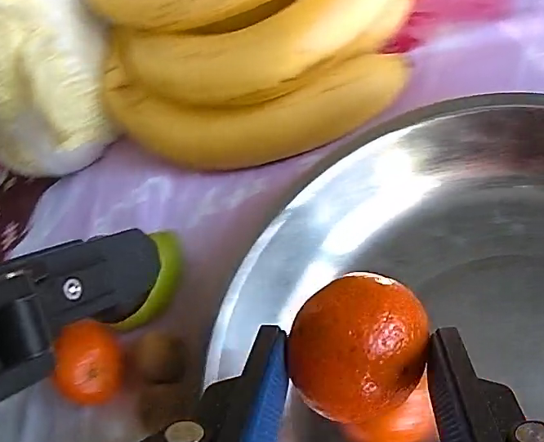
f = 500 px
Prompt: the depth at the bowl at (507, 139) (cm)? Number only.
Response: 19.1

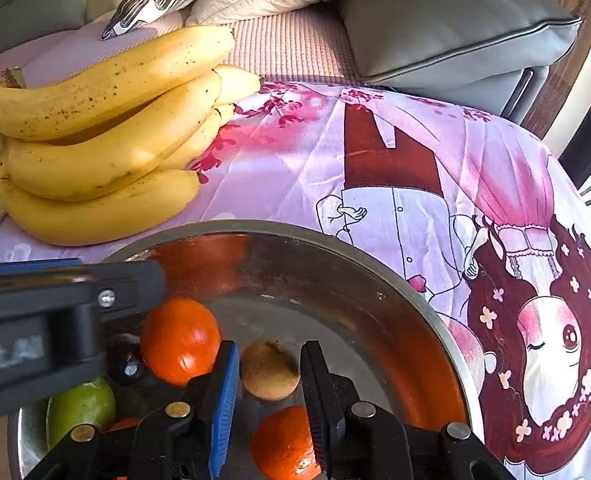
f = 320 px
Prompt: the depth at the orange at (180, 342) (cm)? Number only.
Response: 12.2

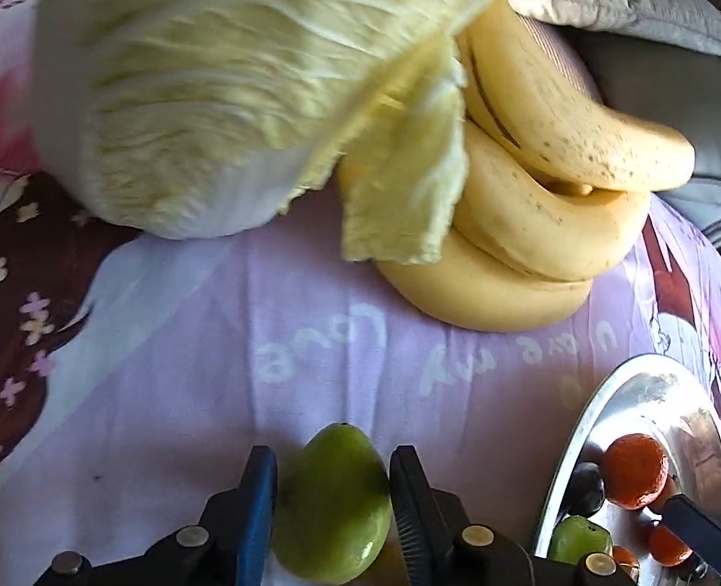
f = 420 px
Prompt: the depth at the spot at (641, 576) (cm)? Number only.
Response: 17.0

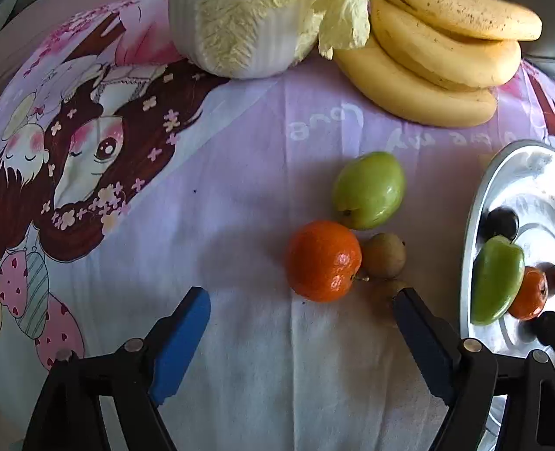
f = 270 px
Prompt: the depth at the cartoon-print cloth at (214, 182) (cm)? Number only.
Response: 15.8

